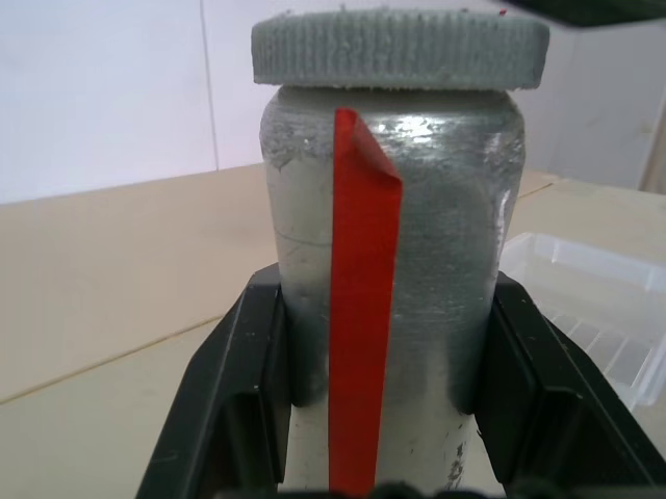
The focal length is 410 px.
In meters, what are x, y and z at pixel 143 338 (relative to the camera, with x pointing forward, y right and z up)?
(0.246, -0.116, -0.053)

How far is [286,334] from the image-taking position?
3.00 inches

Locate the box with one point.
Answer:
[588,303]

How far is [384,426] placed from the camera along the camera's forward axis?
7.3cm

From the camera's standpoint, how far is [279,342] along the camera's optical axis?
6.8 cm

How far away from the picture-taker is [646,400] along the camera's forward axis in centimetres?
19.3

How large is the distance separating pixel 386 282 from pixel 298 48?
0.036m

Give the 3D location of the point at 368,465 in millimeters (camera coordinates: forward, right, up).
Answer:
(76, 6, -40)

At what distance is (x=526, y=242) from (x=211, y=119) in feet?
1.631

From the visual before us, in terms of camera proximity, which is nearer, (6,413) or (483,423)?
(483,423)

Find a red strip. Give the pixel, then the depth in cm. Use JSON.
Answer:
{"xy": [360, 303], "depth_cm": 6.2}

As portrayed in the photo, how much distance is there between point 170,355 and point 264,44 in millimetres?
211

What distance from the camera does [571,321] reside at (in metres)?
0.264

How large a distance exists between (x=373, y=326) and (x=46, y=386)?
22.1cm

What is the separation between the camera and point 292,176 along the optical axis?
0.062 meters

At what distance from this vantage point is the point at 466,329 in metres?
0.068

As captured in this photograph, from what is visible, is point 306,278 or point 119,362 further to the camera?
point 119,362

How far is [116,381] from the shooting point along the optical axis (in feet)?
0.697

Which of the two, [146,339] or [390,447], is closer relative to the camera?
[390,447]
